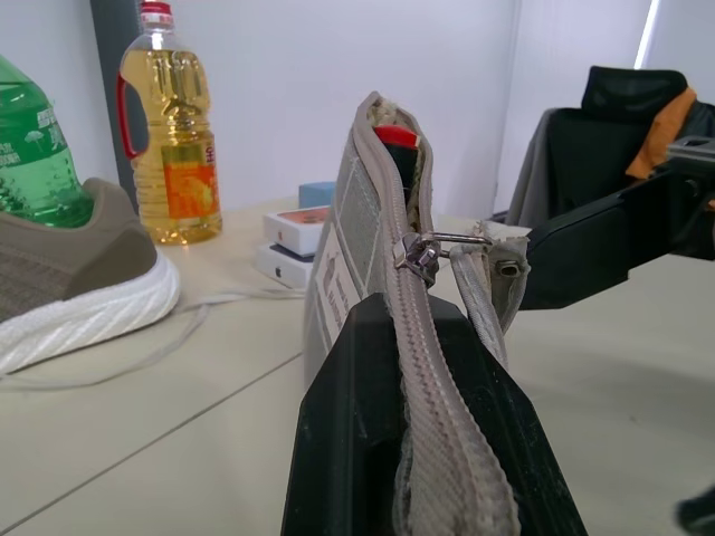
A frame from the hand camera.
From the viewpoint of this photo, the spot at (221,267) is 18.4 inches away.
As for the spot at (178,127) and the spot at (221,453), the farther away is the spot at (178,127).
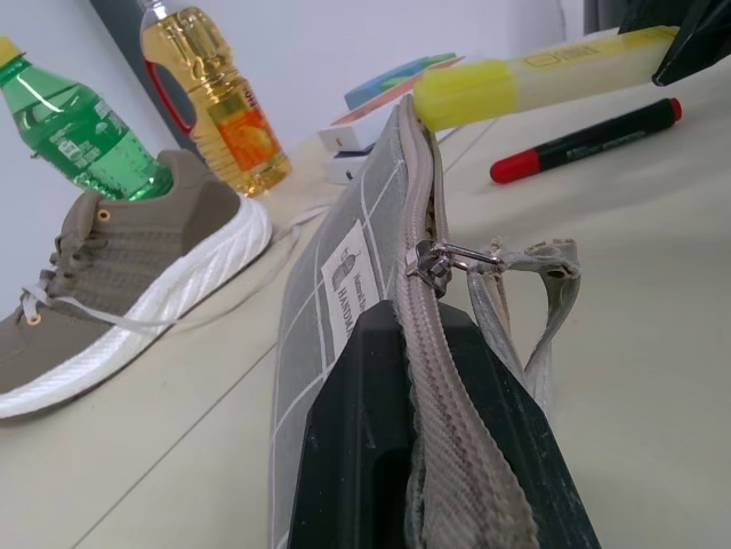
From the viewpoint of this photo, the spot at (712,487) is 4.6 inches away.
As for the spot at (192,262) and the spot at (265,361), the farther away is the spot at (192,262).
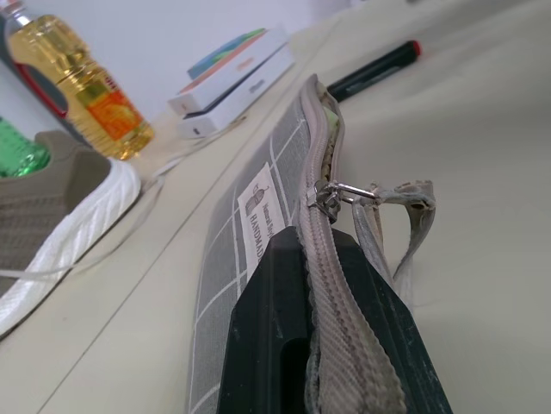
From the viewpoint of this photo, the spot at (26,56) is 18.7 inches away.
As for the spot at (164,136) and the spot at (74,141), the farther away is the spot at (164,136).
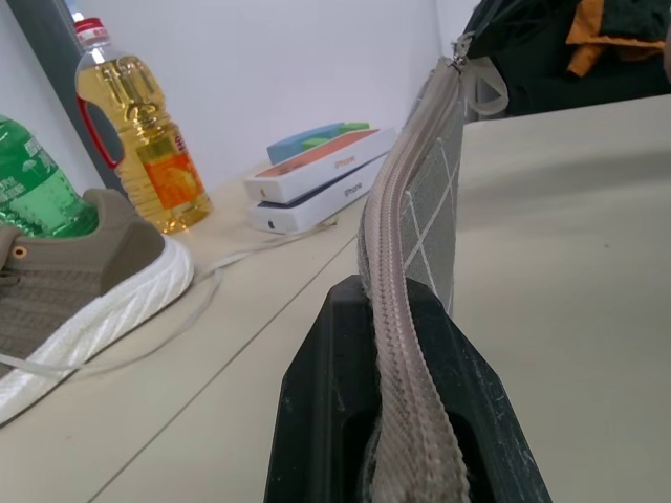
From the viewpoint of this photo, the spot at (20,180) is 11.4 inches away.
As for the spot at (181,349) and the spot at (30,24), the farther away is the spot at (30,24).
